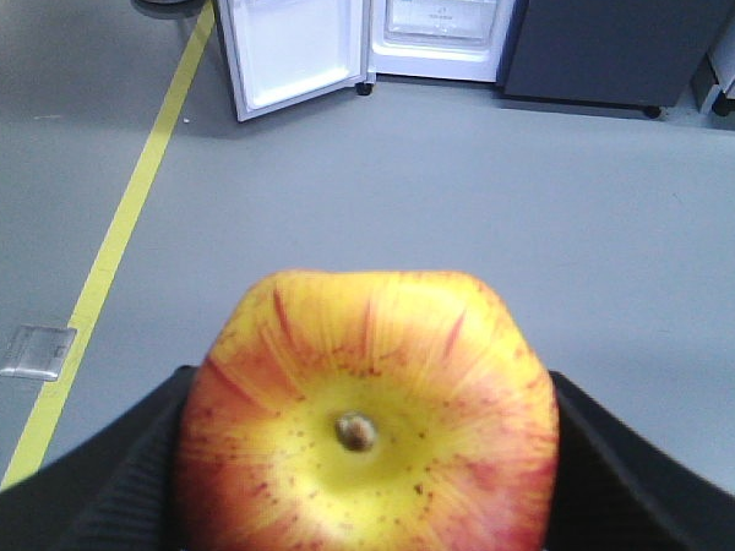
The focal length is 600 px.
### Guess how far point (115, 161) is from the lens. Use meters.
About 1.522 m.

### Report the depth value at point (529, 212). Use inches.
About 57.8 in.

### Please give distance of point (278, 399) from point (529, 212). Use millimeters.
About 1441 mm.

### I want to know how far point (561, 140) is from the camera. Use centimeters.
About 161.8 cm.

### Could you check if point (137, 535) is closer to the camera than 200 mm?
Yes.

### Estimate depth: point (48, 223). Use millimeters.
About 1403 mm.

